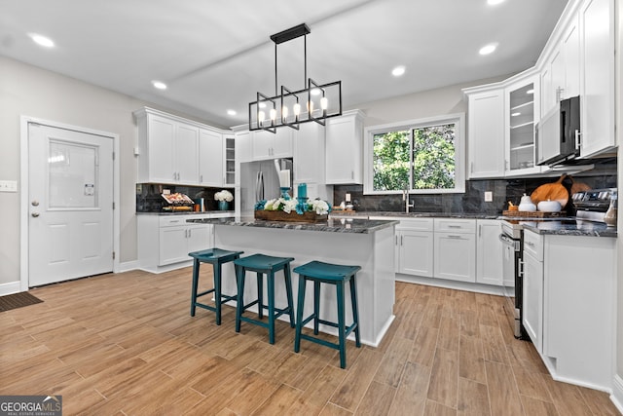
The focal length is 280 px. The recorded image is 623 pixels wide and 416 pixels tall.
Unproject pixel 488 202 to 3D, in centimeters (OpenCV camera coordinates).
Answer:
(239, -8, 374)

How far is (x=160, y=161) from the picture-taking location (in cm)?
443

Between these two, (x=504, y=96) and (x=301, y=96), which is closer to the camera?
(x=504, y=96)

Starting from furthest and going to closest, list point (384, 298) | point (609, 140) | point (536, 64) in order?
point (536, 64), point (384, 298), point (609, 140)

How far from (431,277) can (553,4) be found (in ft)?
9.56

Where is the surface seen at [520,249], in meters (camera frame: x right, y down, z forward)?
(1.60, 0.32, 2.13)

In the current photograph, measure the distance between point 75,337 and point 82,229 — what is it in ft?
7.39

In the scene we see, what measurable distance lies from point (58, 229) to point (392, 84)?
492cm

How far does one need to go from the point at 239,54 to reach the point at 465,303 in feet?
12.2

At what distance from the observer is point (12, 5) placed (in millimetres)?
2381

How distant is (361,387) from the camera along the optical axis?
5.28ft

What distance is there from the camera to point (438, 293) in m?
3.29

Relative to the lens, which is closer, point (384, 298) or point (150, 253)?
point (384, 298)

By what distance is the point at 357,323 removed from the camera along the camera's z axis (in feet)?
6.64

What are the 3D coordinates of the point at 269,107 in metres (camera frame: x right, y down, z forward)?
(-0.74, -1.74, 4.82)

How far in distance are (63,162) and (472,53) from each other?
5299 mm

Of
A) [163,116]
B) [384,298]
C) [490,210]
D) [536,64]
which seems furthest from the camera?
[163,116]

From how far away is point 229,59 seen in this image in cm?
332

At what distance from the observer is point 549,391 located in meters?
1.56

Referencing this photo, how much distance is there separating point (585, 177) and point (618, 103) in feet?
5.16

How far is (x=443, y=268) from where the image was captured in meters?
3.46

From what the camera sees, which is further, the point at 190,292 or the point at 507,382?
the point at 190,292

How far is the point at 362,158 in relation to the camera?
4.58 metres
